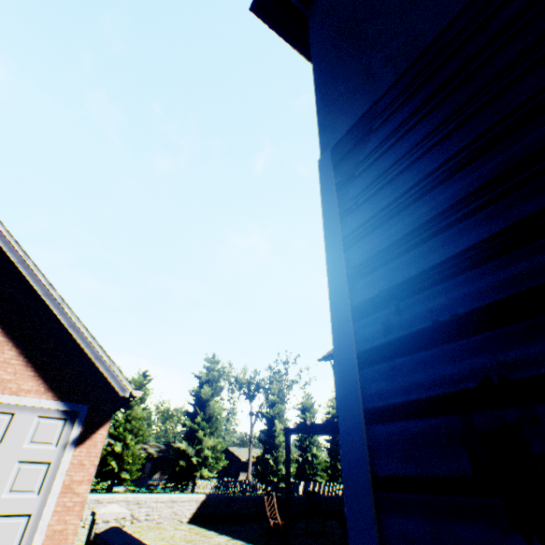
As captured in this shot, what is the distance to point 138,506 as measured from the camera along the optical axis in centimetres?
1010

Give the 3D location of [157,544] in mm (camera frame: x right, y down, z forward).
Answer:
(-2802, 6662, 7106)

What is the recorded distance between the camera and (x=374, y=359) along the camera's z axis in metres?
1.26

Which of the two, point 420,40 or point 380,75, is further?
point 380,75

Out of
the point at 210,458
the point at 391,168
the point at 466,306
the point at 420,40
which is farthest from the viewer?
the point at 210,458

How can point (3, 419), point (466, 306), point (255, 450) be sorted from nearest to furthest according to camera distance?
point (466, 306)
point (3, 419)
point (255, 450)

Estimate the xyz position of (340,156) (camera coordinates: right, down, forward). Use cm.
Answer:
(48, -80, 211)

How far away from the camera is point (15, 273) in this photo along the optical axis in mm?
8004

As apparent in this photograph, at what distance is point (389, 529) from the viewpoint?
0.97 metres

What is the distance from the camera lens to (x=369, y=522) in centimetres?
101

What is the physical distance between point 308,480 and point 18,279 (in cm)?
4032

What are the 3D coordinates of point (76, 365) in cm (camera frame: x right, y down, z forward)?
(-510, 242, 777)

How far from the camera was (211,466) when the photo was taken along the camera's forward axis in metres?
29.0

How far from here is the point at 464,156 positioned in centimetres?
126

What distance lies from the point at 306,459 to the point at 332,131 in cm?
4428

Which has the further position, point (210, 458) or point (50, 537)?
point (210, 458)

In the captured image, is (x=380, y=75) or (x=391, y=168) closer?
(x=391, y=168)

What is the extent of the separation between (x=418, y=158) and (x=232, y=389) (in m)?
57.4

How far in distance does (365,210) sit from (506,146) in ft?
2.20

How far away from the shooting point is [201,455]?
2910 cm

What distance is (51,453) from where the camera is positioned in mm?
6740

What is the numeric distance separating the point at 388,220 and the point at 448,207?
0.30 m

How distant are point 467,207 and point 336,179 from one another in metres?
1.02
